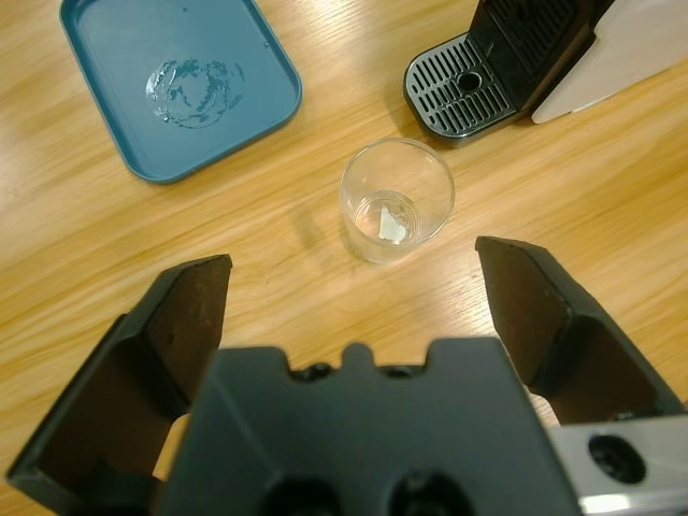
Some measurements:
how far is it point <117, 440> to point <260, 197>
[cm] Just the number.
24.2
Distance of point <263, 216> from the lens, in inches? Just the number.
11.1
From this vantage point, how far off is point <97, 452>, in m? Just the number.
0.062
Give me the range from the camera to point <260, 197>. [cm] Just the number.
28.3
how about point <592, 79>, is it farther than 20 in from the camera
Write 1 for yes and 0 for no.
0
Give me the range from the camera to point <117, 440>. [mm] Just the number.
68
